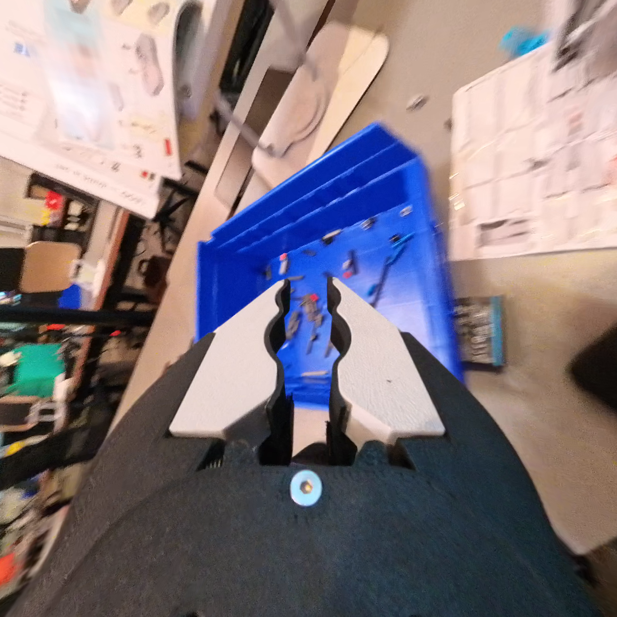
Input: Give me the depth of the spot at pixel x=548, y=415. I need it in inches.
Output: 7.5
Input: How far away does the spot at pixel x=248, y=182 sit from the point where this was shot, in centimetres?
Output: 48.8
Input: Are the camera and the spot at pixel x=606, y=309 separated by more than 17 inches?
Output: No
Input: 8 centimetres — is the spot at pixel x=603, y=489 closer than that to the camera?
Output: No
